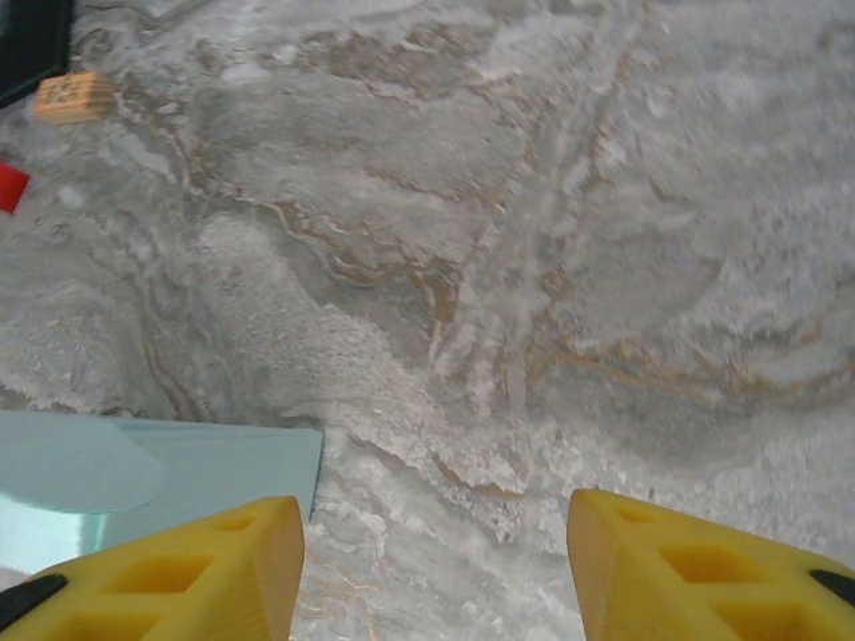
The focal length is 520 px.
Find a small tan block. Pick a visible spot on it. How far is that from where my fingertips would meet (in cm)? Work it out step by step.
Where the fingertips would meet: pixel (435, 518), depth ≈ 9.3 cm
Small tan block: pixel (74, 98), depth ≈ 35.7 cm
Ahead = object depth − fingertip depth = 35.7 − 9.3 = 26.4 cm
Right of the fingertips ≈ -24.7 cm
Down from the fingertips ≈ -19.0 cm
Straight-line distance = √(ahead² + right² + down²) = √(26.4² + (-24.7)² + (-19.0)²) = 40.8 cm
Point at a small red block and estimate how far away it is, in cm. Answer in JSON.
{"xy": [11, 187], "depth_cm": 37.9}
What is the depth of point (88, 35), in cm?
39.5
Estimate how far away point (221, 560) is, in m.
0.069
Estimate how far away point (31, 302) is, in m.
0.351
